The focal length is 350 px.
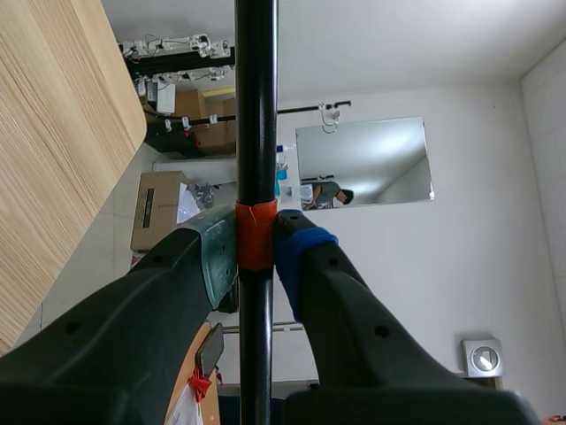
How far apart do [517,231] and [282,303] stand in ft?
5.56

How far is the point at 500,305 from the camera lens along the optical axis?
234.5cm

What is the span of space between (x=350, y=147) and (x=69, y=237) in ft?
7.62

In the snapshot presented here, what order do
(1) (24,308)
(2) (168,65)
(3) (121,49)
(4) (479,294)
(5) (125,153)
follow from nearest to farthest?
1. (1) (24,308)
2. (5) (125,153)
3. (3) (121,49)
4. (2) (168,65)
5. (4) (479,294)

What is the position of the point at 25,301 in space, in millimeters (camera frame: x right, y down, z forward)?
(-248, 86, 321)

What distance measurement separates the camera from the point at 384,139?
2.52m

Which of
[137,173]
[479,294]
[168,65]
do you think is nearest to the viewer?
[168,65]

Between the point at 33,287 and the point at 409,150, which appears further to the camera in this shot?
the point at 409,150

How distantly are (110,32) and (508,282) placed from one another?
8.752 feet

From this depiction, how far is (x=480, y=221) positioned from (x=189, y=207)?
196.9 centimetres

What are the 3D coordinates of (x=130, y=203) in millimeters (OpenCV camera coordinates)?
(-862, -40, 1877)

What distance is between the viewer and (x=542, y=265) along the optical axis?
232.8 centimetres

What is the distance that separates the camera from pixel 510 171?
2377 millimetres

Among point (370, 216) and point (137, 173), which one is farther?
point (370, 216)

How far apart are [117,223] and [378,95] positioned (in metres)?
1.93

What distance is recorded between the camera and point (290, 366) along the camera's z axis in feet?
8.23

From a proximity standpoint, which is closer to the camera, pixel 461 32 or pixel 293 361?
pixel 461 32

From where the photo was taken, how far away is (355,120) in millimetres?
2525

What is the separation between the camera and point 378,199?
2.52 metres

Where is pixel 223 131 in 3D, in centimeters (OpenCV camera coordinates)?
(-43.5, -52.6, 230.4)

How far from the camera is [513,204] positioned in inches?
93.14

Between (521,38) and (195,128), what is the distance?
200.2cm

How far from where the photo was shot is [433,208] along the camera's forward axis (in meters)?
2.44
